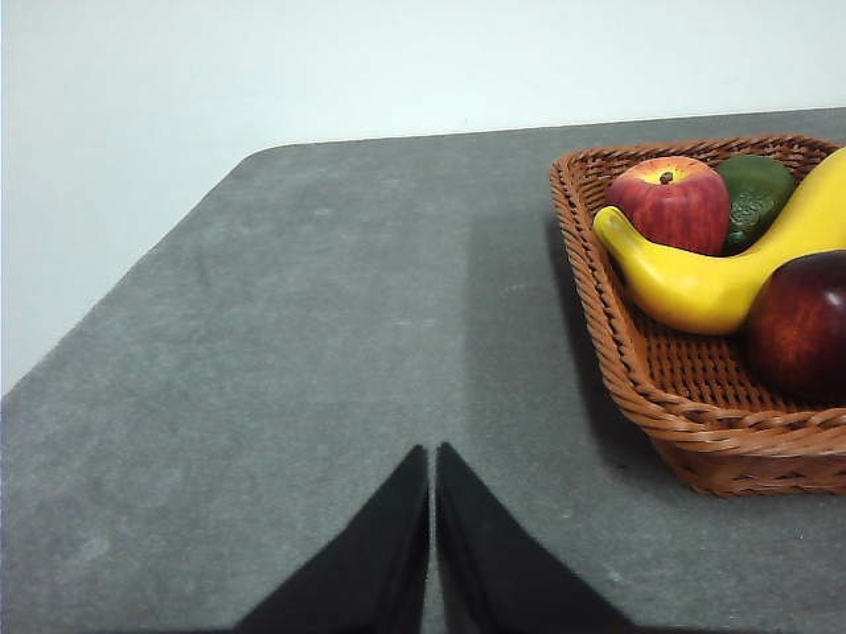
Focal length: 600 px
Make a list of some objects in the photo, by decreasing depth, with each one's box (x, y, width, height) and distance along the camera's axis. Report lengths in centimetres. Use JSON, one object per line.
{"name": "green avocado", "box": [715, 155, 81, 100], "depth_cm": 36.2}
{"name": "dark red apple", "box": [605, 156, 126, 99], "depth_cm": 32.3}
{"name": "yellow banana", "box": [594, 148, 252, 186], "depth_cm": 29.2}
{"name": "dark red apple", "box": [746, 250, 100, 154], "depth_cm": 25.4}
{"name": "brown wicker basket", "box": [550, 135, 296, 360], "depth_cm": 19.8}

